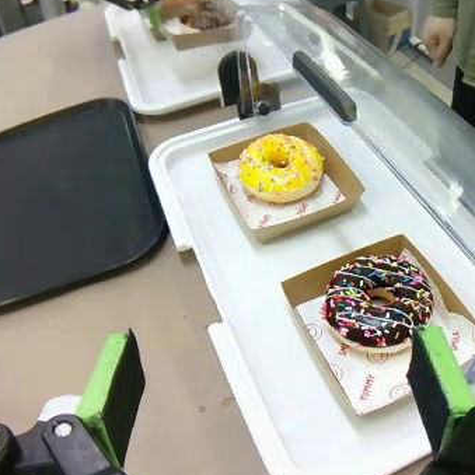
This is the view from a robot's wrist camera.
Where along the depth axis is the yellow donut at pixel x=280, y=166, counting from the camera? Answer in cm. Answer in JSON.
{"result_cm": 56.9}

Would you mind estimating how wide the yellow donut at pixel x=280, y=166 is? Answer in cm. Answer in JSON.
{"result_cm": 9.1}

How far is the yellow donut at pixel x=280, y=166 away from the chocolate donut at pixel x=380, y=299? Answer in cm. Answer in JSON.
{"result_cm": 21.4}

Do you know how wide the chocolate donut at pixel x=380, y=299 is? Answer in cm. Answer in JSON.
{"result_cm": 9.2}

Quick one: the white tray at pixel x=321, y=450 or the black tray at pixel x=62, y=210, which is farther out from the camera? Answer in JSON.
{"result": "black tray"}

